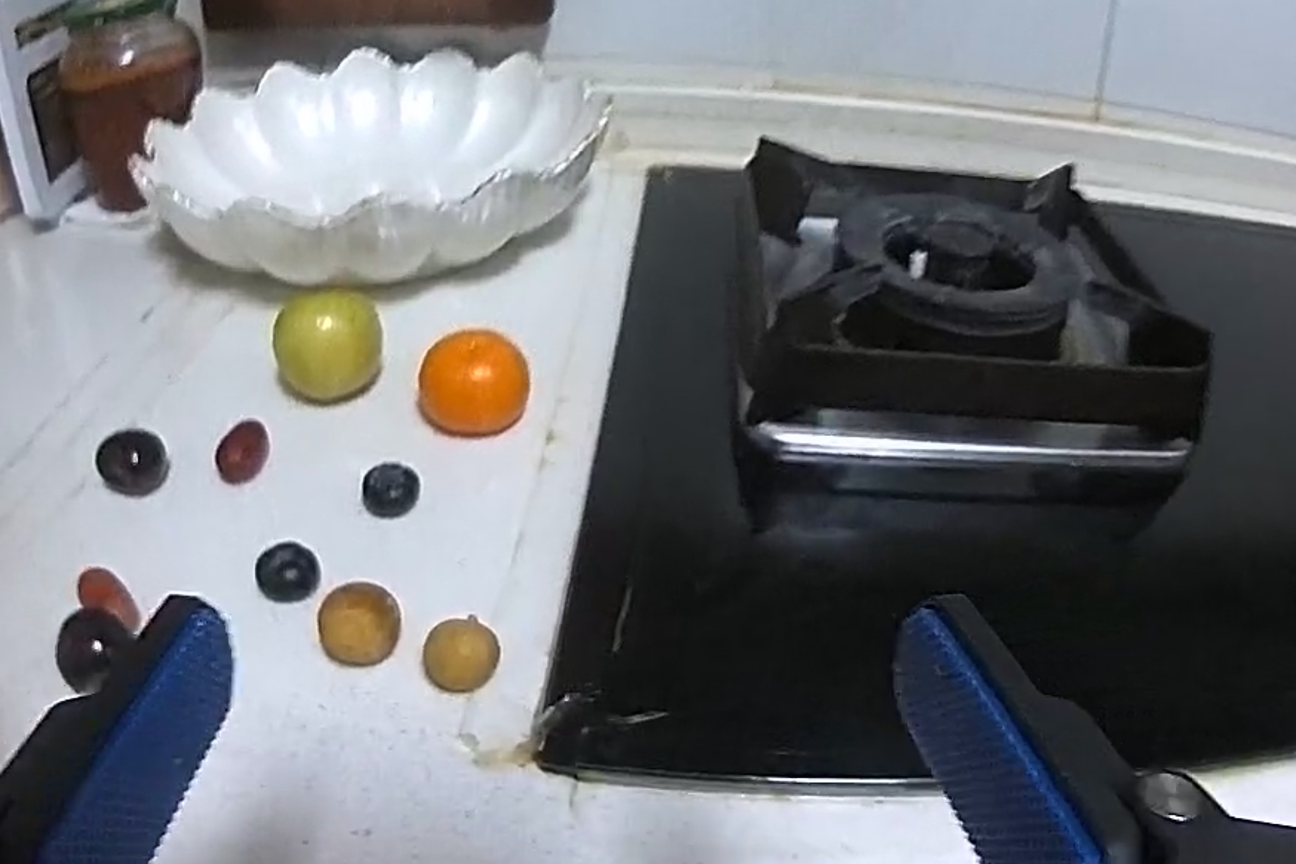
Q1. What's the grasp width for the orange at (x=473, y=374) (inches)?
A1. 1.7 in.

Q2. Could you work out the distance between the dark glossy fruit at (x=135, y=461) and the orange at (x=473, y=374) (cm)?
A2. 14.0 cm.

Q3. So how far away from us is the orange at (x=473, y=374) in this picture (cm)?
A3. 35.7 cm.

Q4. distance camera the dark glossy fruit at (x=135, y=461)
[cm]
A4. 33.0 cm.

